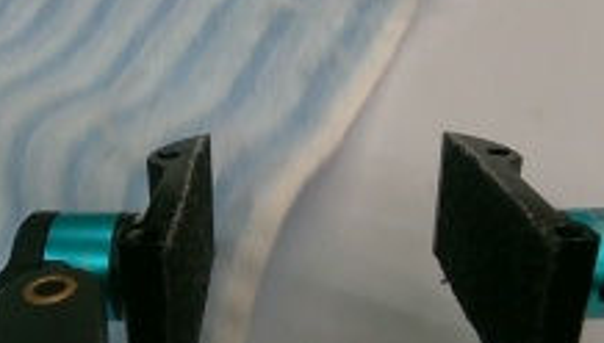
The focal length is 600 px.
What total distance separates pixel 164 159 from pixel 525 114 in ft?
0.269

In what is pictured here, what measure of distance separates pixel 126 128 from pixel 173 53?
0.085 feet

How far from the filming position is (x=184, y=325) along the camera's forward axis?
77 mm

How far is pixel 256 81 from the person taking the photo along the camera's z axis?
0.152 meters

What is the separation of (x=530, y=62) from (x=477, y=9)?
2.1cm

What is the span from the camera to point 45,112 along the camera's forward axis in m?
0.157

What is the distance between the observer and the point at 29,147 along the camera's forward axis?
5.95 inches

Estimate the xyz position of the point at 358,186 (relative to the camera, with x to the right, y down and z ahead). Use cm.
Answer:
(1.2, 0.3, 13.2)

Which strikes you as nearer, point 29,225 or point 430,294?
point 29,225

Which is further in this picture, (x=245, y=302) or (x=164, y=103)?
(x=164, y=103)

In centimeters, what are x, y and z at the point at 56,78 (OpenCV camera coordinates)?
(-6.8, -2.6, 16.3)

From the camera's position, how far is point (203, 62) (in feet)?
0.519

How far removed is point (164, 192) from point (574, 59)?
0.105 m

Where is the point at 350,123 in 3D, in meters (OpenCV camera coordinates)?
(0.011, -0.011, 0.141)

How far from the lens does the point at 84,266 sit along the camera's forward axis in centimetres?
7.4

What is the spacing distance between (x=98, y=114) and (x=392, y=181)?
0.254ft

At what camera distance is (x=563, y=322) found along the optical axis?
0.071 metres

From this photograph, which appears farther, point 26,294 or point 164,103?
point 164,103

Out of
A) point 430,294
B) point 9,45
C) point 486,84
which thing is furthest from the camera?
point 9,45

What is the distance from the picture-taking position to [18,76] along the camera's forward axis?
16.6cm

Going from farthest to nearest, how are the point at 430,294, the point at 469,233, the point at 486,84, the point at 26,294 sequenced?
the point at 486,84, the point at 430,294, the point at 469,233, the point at 26,294

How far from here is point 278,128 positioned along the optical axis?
0.469 ft

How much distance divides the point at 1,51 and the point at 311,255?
0.382ft
